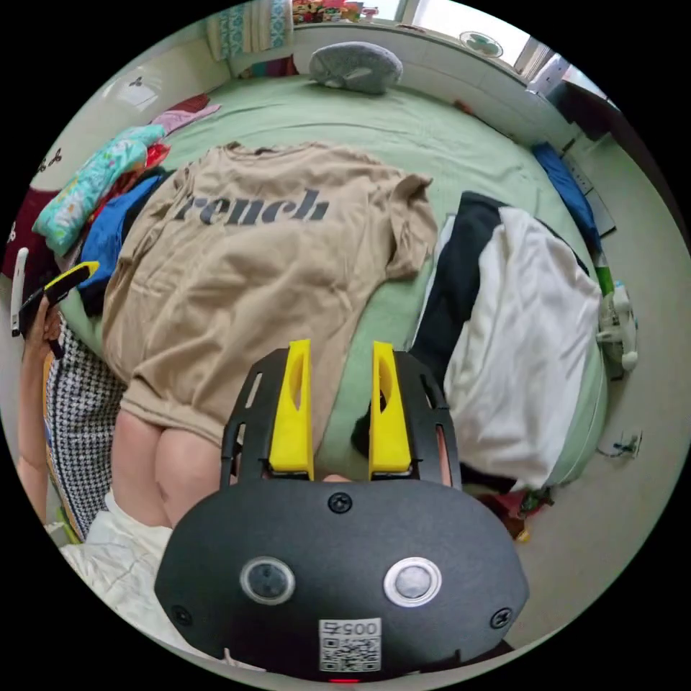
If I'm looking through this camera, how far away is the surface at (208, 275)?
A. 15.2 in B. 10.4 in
B
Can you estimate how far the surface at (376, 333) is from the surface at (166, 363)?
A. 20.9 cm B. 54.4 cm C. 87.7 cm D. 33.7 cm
D
